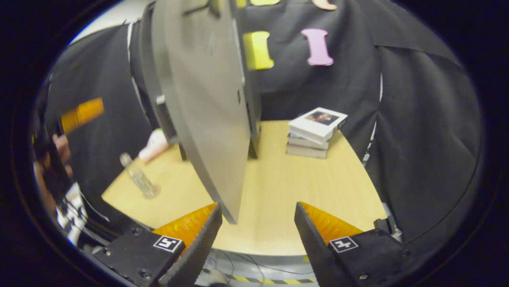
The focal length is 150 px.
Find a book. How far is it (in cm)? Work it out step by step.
Location: (294, 149)
Edges: (286, 149), (326, 154)
Size in pixels = sqrt((326 - 286)**2 + (154 - 149)**2) = 40 px
True size ~ 16.3 cm
Depth = focal length * true size / size in pixels = 150 * 16.3 / 40 = 61.1 cm
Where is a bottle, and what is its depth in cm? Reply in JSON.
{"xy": [151, 190], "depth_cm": 45.4}
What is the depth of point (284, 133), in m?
0.777
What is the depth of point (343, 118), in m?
0.599
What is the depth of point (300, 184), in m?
0.461
